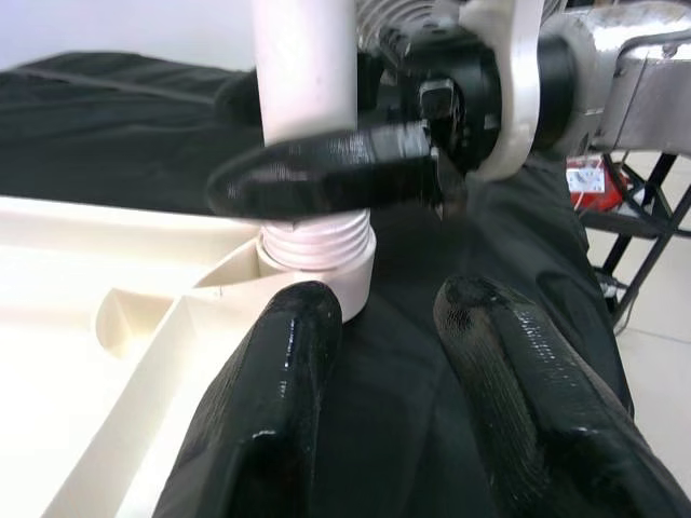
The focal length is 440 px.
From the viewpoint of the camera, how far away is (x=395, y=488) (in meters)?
0.14

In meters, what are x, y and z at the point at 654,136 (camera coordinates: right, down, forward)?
(0.109, -0.044, 0.155)

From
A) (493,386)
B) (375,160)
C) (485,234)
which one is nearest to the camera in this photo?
(493,386)

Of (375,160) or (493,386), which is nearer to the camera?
(493,386)

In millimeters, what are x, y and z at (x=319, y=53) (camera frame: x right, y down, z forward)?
(-9, -63, 132)

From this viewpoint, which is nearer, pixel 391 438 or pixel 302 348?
pixel 302 348

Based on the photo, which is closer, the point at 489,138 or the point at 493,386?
the point at 493,386

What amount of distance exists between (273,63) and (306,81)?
0.01 m

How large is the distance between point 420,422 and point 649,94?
13.8 cm

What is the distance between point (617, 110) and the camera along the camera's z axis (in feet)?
0.49

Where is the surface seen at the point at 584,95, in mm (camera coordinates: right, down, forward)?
(79, -55, 145)

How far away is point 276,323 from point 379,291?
143 millimetres

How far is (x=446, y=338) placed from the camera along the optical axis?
0.310ft

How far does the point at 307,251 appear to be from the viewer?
0.16 m

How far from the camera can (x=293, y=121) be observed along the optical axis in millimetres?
141

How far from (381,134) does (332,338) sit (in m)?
0.06

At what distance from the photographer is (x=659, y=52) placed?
140 millimetres

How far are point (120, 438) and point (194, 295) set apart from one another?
5.3 centimetres

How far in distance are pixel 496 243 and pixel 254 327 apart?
0.20 m

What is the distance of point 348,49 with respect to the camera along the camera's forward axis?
13.8cm

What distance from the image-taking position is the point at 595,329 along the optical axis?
0.21 m

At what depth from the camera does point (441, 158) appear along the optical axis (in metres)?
0.13

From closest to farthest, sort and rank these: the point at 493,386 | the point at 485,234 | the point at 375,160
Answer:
the point at 493,386, the point at 375,160, the point at 485,234
